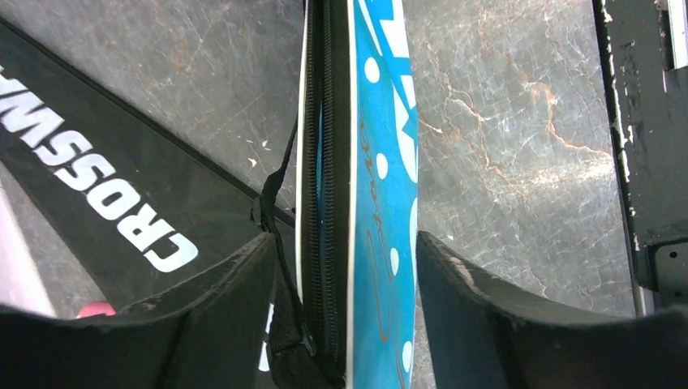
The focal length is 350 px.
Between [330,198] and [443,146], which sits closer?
[330,198]

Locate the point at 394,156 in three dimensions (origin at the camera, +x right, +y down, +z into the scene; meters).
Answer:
(0.031, -0.027, 0.244)

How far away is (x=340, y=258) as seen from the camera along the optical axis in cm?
14.9

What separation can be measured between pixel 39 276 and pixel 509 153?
61.0 cm

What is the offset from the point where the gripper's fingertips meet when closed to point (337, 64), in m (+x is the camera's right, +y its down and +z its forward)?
(-0.004, -0.076, 0.005)

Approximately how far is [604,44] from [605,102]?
0.167 feet

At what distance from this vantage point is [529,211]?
0.35m

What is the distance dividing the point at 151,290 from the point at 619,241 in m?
0.48

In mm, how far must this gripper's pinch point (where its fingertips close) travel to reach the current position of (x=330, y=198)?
19

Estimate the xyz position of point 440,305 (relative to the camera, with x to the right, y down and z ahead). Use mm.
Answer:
(27, 33, 106)

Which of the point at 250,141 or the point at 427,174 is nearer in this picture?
the point at 427,174

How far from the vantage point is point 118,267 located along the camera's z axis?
38.5 cm

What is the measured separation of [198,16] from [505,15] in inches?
12.01

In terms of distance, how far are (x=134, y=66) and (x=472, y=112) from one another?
1.208ft

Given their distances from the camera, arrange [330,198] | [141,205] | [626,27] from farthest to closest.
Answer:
[141,205] → [626,27] → [330,198]

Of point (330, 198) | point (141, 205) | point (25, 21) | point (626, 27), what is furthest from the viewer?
point (25, 21)

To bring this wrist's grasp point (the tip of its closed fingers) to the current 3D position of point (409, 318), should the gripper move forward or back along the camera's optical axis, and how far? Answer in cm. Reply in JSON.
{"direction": "forward", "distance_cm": 10.4}

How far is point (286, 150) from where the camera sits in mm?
377

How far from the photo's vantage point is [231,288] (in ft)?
0.29

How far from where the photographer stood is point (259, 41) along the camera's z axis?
360 mm

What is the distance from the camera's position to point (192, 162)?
0.38m

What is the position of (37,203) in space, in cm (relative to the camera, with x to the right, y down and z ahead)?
(-35.6, 0.9, 39.6)

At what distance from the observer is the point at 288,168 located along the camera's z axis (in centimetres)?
38.0

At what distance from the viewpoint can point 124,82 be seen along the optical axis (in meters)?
0.39

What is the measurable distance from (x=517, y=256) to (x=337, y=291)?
0.27m

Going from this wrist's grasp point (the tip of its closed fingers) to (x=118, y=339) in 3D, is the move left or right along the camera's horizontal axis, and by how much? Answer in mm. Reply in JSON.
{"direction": "left", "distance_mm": 29}

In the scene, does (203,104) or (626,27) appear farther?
(203,104)
